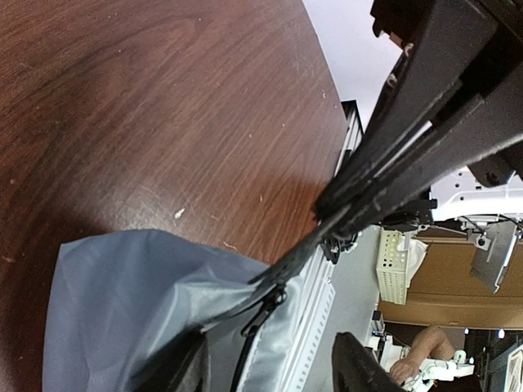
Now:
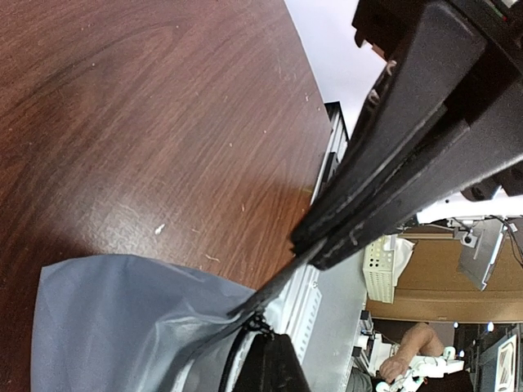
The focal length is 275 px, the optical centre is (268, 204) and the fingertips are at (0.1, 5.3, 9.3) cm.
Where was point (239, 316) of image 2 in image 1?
[260, 283]
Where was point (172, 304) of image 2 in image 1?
[192, 268]
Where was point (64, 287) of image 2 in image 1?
[84, 263]
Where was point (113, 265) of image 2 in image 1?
[134, 239]
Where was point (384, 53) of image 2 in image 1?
[401, 41]
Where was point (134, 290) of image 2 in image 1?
[157, 262]
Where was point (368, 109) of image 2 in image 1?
[386, 92]
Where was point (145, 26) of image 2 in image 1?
[169, 17]
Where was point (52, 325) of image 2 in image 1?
[69, 300]
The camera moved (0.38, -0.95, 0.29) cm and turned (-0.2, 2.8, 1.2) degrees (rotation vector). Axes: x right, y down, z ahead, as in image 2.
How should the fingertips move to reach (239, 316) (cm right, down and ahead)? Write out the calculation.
In image 1: (260, 283)
Lens distortion: too large to triangulate
Depth by eye ≈ 8.1 cm
Right of the camera ≈ -0.9 cm
Down from the camera ≈ 3.5 cm
From the fingertips = (right, down, depth) - fingertips = (-0.9, 3.5, 8.1) - (0.1, 5.3, 9.3) = (-1.0, -1.8, -1.2) cm
Between the fingers? no
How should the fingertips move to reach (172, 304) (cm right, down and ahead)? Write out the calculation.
In image 1: (192, 268)
Lens distortion: too large to triangulate
Depth by eye ≈ 7.8 cm
Right of the camera ≈ -3.0 cm
Down from the camera ≈ 3.1 cm
From the fingertips = (right, down, depth) - fingertips = (-3.0, 3.1, 7.8) - (0.1, 5.3, 9.3) = (-3.1, -2.2, -1.5) cm
Between the fingers? no
